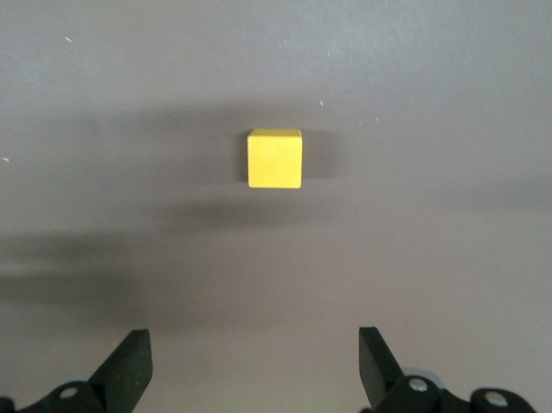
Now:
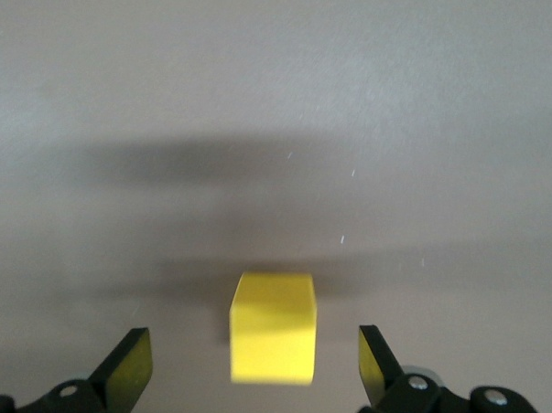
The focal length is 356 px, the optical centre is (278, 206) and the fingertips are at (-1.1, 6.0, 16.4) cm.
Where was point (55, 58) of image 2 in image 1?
out of view
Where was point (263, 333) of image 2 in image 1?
[269, 154]
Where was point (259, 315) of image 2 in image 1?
[266, 145]
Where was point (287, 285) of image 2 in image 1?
[284, 133]
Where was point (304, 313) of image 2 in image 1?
[294, 137]
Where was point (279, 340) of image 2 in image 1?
[278, 157]
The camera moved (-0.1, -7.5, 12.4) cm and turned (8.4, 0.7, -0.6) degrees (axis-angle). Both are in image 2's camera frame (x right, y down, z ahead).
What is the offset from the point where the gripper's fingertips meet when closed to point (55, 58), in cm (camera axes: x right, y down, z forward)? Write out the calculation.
Match in image 1: out of view, so can't triangulate
Depth by eye: about 22.4 cm
Right of the camera: about -14.3 cm
Down from the camera: about -9.5 cm
From the fingertips = (right, down, depth) - fingertips = (-14.3, -9.5, 22.4) - (-1.1, 6.0, 16.4) = (-13.2, -15.5, 6.0) cm
Between the fingers? no
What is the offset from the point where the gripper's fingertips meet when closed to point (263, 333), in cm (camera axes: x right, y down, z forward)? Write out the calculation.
Match in image 1: (269, 154)
Lens distortion: small
Without the rotation = (269, 154) rotated by (-8.4, -0.7, 0.6) degrees = (265, 206)
Disparity in y = 206 - 333 = -127 px
Pixels from centre = 206 - 206 = 0 px
Depth = (focal length * move down - pixels from centre * move ahead) / disparity = (356 * (-7.5) - 0 * 12.4) / (-127) = (-2670 - 0) / (-127) = -2670 / (-127) = 21.0 cm
Right of the camera = (x - centre x) * depth / focal length = (263 - 278) * 21.0 / 356 = -0.9 cm
Down from the camera = (y - centre y) * depth / focal length = (333 - 206) * 21.0 / 356 = 7.5 cm
From the fingertips = (right, down, depth) - fingertips = (-0.9, 7.5, 21.0) - (-1.1, 6.0, 16.4) = (0.2, 1.5, 4.6) cm
Between the fingers? no
